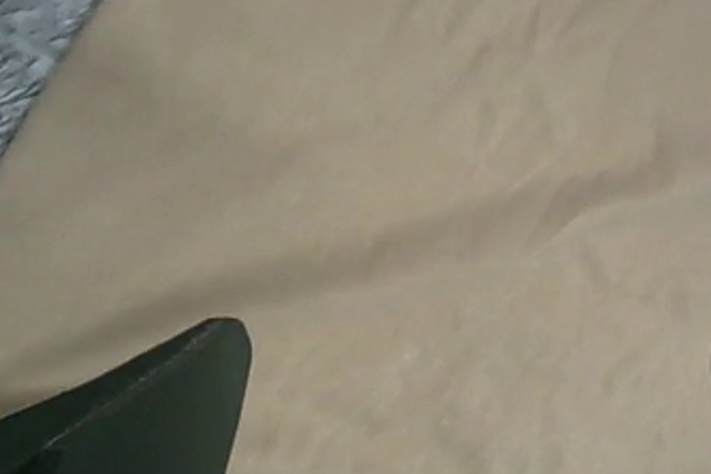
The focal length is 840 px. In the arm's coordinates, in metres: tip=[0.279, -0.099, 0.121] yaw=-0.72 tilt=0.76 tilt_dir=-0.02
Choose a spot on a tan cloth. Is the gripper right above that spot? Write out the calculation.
Tan cloth: pixel (547, 50)
Where the gripper would land: (247, 179)
Error right in the image ~ 0.102 m
Error up in the image ~ 0.024 m
Image right, in the arm's axes = (cos(yaw), sin(yaw)) = (cos(-0.72), sin(-0.72)) = (0.752, -0.659)
Image up, in the arm's axes = (-sin(yaw), cos(yaw)) = (0.659, 0.752)
Move = error right * image right + error up * image up = 0.102 * (0.752, -0.659) + 0.024 * (0.659, 0.752) = (0.093, -0.049) m
Goal = tip + move = (0.279, -0.099) + (0.093, -0.049) = (0.372, -0.148) m
Length of the move = sqrt(0.093**2 + (-0.049)**2) = 0.105 m
Lined up (within 0.02 m)? 0.105 >= 0.02, so no
